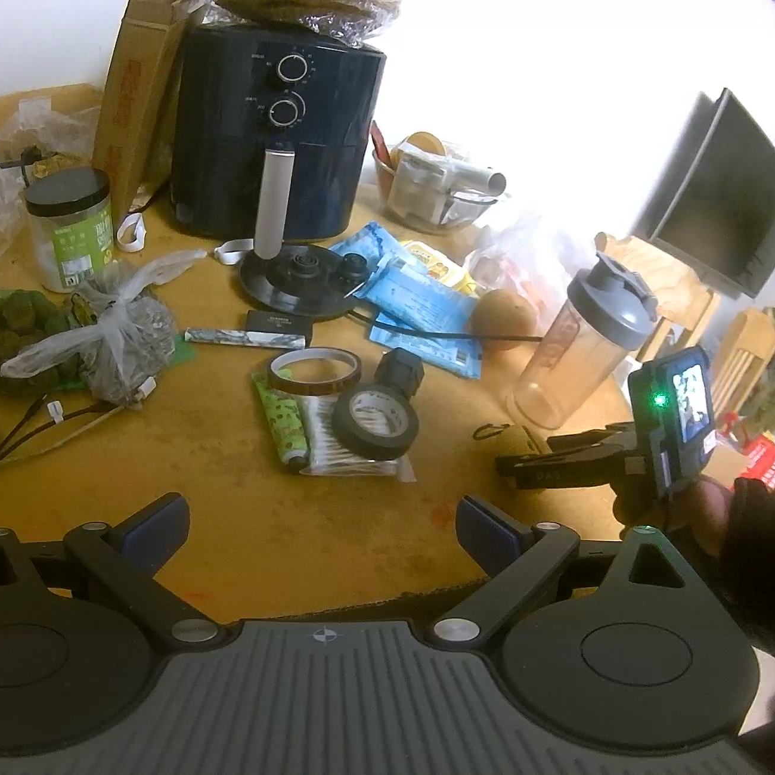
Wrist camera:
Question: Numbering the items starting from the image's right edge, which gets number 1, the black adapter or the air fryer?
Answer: The black adapter

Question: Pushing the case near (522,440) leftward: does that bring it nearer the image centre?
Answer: Yes

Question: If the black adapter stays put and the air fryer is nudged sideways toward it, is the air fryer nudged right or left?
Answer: Right

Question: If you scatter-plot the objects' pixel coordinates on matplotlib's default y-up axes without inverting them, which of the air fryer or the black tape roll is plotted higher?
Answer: The black tape roll

